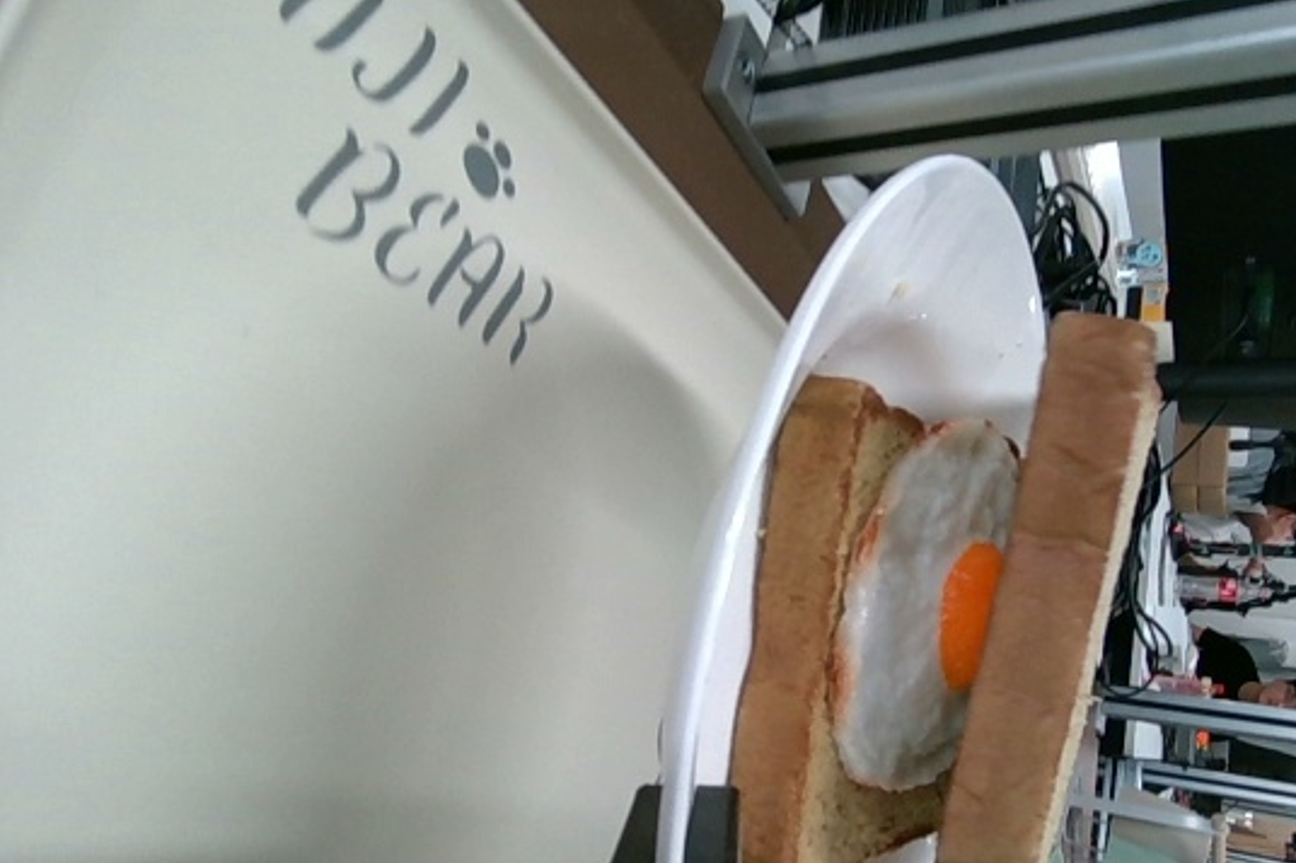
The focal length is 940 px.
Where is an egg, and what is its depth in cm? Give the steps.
Position in the image: (924, 610)
Endpoints: (875, 785), (959, 420)
Size in pixels = √((959 − 875)² + (785 − 420)²) = 375 px
Real size ≈ 7.3 cm
Depth = focal length × real size ÷ size in pixels = 940 × 7.3 ÷ 375 = 18.3 cm
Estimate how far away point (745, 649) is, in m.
0.17
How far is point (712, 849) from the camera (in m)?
0.14
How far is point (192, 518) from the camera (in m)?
0.18
